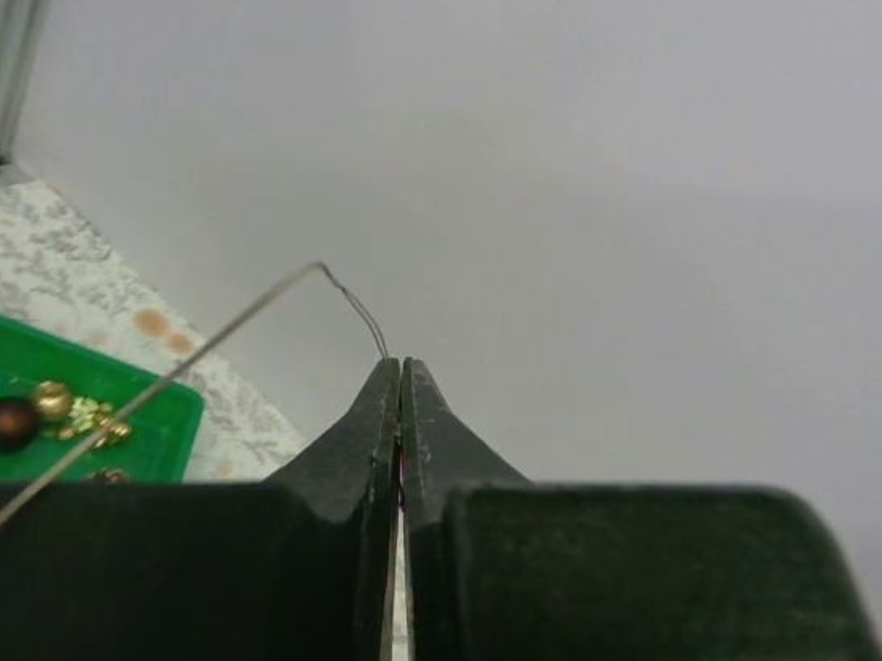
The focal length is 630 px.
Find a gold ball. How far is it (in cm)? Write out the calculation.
Position in the image: (52, 397)
Edges: (41, 382), (64, 417)
Size in the image = sqrt((64 - 41)^2 + (417 - 382)^2) = 42 px
Physical size: about 3.7 cm
Depth = focal length * physical size / size in the image = 630 * 3.7 / 42 = 55.5 cm
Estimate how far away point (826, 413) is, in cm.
49.2
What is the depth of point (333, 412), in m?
0.711
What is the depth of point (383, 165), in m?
0.569
